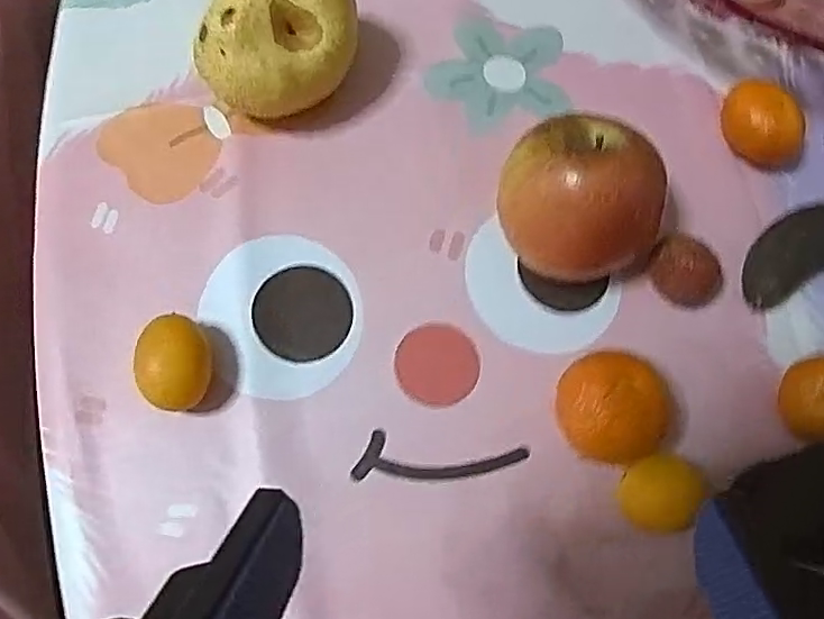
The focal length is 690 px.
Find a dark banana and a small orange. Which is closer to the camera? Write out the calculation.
Dark banana: at (808, 240), depth ≈ 29.9 cm
Small orange: at (615, 408), depth ≈ 24.3 cm
Depths: 24.3 < 29.9
Answer: small orange
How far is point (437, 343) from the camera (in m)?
0.276
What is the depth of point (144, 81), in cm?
28.5
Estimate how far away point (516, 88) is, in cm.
31.9
